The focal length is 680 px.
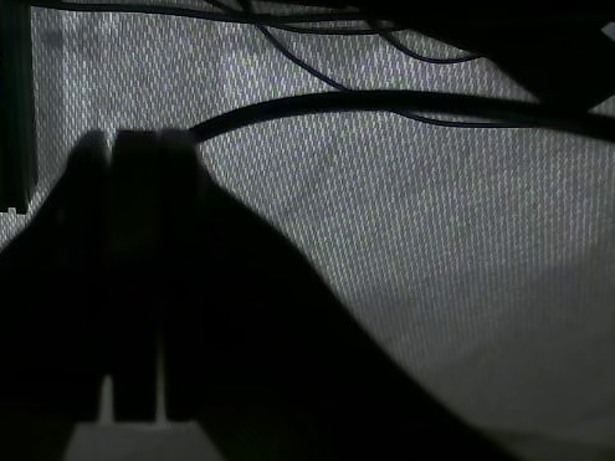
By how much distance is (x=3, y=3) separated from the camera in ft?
1.802

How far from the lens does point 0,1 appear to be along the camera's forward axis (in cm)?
54.7

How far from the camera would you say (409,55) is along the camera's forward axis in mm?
657

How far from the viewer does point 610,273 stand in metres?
0.838

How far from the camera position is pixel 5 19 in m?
0.558
